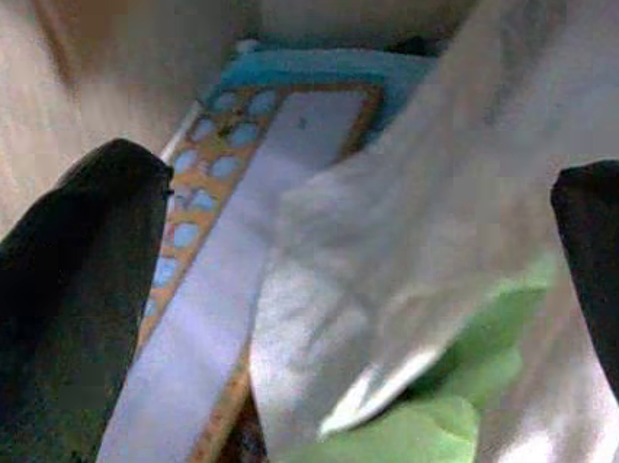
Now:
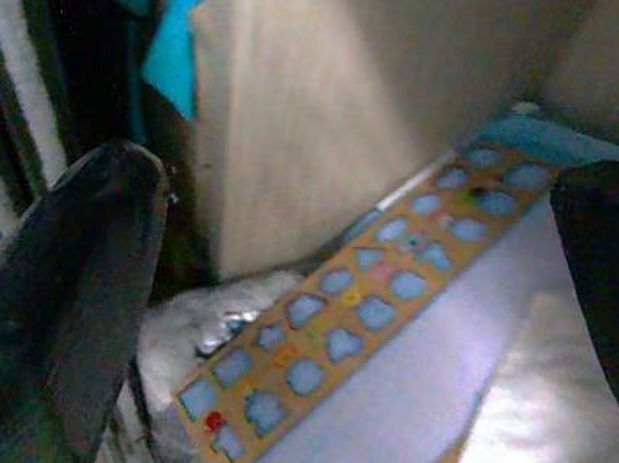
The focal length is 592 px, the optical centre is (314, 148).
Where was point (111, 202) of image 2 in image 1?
on the gripper
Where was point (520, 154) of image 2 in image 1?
[253, 86]
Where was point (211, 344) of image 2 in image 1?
hidden
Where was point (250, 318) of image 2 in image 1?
hidden
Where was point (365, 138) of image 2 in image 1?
[95, 118]
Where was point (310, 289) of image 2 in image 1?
hidden
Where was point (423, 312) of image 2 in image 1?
[200, 251]
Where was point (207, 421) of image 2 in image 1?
hidden
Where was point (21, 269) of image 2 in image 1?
on the gripper
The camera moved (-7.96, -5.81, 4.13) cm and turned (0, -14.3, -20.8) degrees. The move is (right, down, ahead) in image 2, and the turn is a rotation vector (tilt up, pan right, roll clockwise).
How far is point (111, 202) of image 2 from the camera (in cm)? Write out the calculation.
In image 1: it moves with the camera, so can't triangulate
Depth by eye ≈ 7.6 cm
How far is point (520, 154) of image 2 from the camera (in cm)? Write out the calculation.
In image 1: (253, 86)
Lens distortion: small
With the camera's turn undone = (253, 86) rotated by (0, 14.3, 20.8) degrees = (425, 94)
Disparity in x = 425 − 520 = -95 px
Pixels from centre = 425 − 314 = 111 px
Depth = (focal length × move right − pixels from centre × move ahead) ÷ disparity = (592 × (-7.96) − 111 × 4.13) ÷ (-95) = (-4712.32 − 458.43) ÷ (-95) = -5170.75 ÷ (-95) = 54.4 cm
